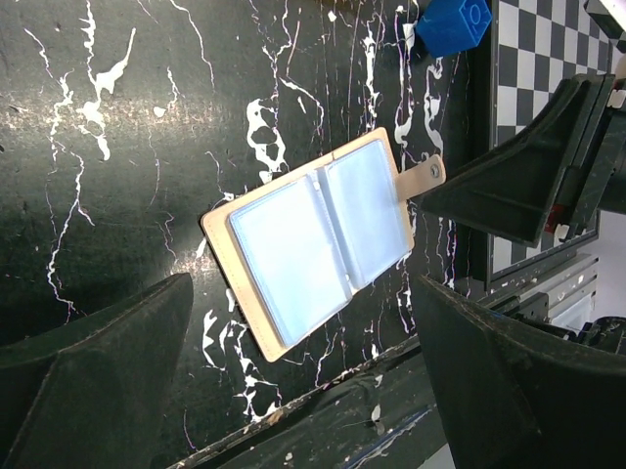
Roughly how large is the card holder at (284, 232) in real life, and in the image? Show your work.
Real size ≈ 9.6 cm
Edge pixels: (270, 192), (325, 320)
Size in the image = sqrt((325 - 270)^2 + (320 - 192)^2) = 139 px
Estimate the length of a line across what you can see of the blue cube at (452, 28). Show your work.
Real size ≈ 5.2 cm
Edge pixels: (416, 28), (486, 28)
Size in the image = 486 - 416 = 70 px
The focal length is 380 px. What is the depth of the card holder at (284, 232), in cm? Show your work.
Depth = focal length * real size / size in the image = 380 * 9.6 / 139 = 26.2 cm
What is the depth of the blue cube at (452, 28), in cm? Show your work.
Depth = focal length * real size / size in the image = 380 * 5.2 / 70 = 28.2 cm
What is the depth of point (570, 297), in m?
0.574
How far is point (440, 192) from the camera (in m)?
0.267
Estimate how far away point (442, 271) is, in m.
0.362
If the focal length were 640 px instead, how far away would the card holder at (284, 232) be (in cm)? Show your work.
Depth = focal length * real size / size in the image = 640 * 9.6 / 139 = 44.2 cm
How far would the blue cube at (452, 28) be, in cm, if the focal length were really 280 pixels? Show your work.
Depth = focal length * real size / size in the image = 280 * 5.2 / 70 = 20.8 cm
